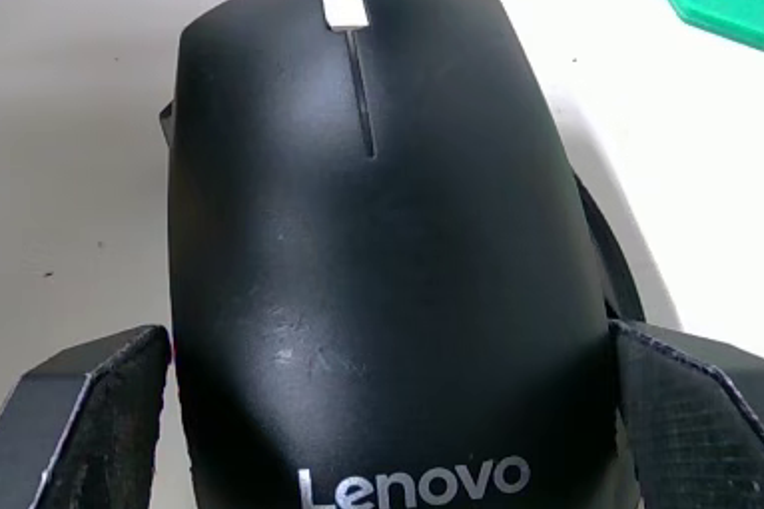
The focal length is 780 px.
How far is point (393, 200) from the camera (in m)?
0.10
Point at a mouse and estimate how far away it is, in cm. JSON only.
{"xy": [413, 470], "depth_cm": 9.0}
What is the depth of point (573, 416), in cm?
9.7
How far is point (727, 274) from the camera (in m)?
0.13
